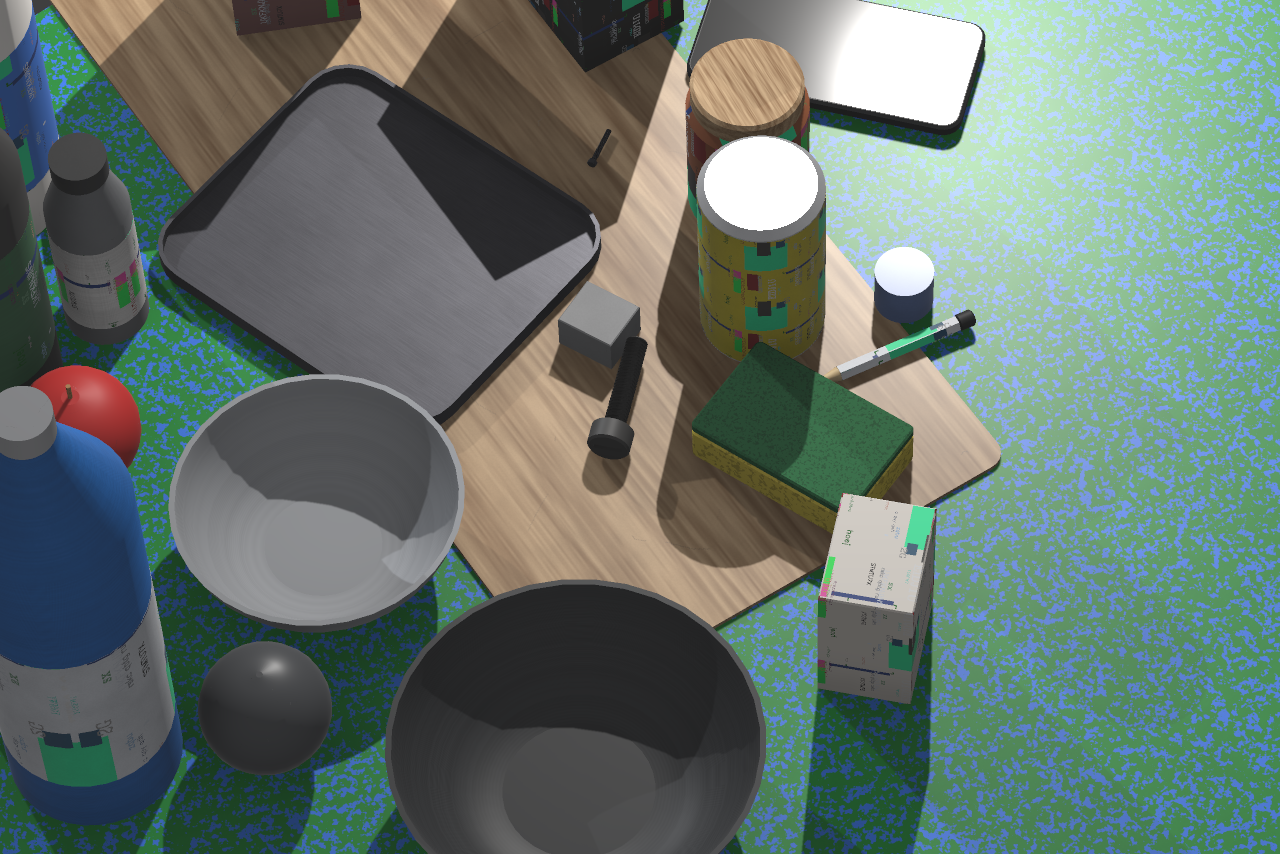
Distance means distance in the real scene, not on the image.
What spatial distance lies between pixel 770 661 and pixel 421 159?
36.2 centimetres

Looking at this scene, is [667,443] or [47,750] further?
[667,443]

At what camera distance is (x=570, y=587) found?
268.5 centimetres

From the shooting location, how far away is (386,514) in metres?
2.77

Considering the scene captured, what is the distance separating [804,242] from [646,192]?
0.17 m

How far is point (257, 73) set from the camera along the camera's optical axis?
2925 mm

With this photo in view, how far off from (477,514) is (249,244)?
210mm

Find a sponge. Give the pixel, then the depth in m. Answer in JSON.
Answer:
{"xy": [800, 436], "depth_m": 2.755}

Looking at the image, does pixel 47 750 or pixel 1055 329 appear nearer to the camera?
pixel 47 750

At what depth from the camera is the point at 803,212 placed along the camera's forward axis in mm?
2718

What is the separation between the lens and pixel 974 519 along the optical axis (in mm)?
2763

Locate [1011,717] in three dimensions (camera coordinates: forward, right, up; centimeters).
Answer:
(269.9, 18.7, -14.6)

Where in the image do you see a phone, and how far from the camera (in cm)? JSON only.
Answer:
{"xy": [861, 56], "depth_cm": 291.1}

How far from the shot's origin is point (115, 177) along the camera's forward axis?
2757mm

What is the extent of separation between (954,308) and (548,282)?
0.21 meters

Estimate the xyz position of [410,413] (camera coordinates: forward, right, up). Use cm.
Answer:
(275.3, -11.8, 0.7)

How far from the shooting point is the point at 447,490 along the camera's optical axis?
8.988ft

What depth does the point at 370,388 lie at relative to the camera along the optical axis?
275.8cm
